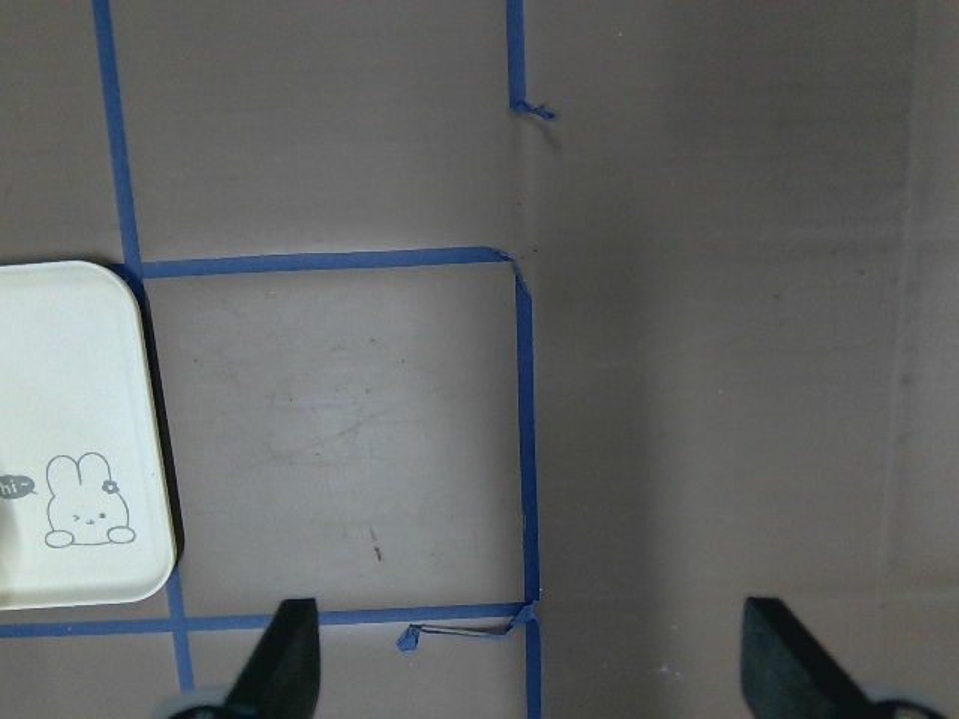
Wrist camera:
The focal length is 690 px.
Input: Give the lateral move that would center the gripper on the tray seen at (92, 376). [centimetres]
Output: left 25.9 cm
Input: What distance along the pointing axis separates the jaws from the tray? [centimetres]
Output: about 27.9 cm
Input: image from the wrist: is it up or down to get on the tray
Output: up
